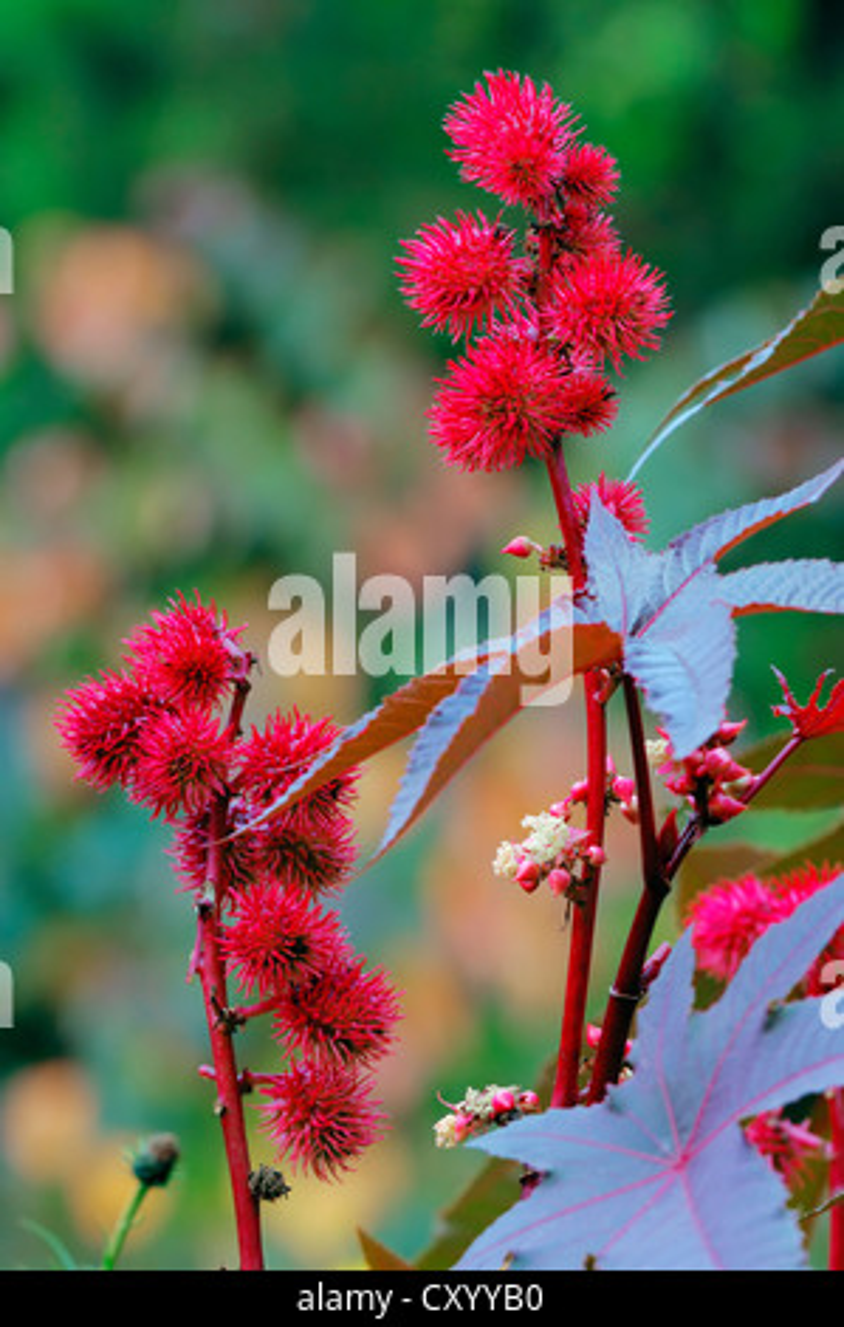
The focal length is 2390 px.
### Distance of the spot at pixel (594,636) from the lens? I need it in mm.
About 467 millimetres.

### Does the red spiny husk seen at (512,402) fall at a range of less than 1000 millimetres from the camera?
yes

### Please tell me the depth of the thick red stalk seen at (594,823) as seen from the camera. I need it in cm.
Somewhere near 48.7 centimetres.

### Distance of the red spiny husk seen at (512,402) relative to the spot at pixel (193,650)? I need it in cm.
Best guess: 8.7 centimetres.

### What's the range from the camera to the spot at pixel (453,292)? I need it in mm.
Close to 539 millimetres.

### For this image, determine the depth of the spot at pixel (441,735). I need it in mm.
Somewhere near 441 millimetres.

